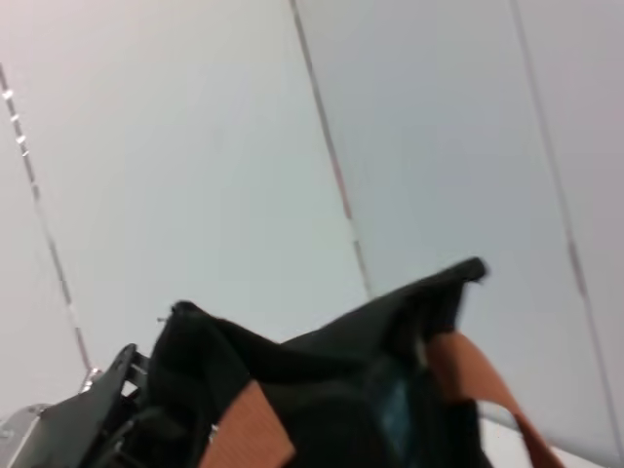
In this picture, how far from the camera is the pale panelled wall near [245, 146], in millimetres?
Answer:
Somewhere near 843 millimetres.
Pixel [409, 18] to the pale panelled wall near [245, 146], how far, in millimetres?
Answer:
Looks like 289 millimetres.
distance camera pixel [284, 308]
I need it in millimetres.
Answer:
Close to 871 millimetres.
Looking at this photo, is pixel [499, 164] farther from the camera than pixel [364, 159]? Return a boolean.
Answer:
false
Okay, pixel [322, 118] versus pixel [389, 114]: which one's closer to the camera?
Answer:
pixel [389, 114]
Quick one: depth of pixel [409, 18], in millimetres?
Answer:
Roughly 689 millimetres.
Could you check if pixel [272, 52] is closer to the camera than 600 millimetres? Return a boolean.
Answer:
false
